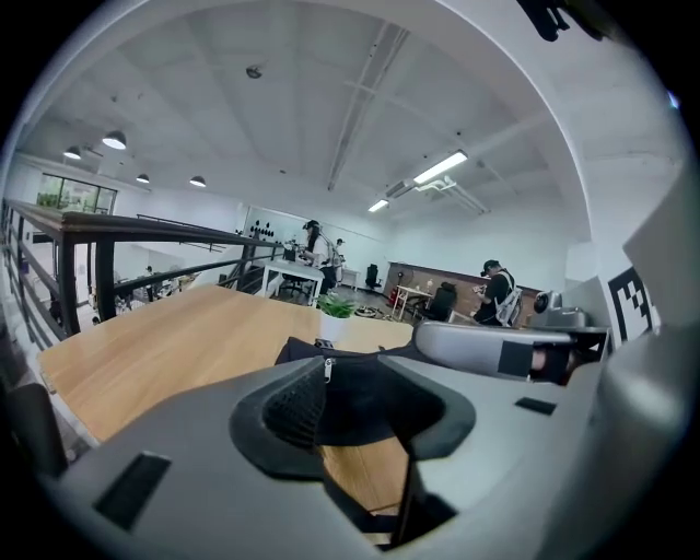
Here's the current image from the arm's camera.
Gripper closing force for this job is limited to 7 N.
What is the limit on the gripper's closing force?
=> The gripper's closing force is limited to 7 N.
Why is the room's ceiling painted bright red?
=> It isn't red; the ceiling is white.
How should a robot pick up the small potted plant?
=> Gently grip the pot, not the leaves.
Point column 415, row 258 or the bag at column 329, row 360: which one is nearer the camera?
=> The bag at column 329, row 360.
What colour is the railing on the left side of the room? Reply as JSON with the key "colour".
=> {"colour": "black"}
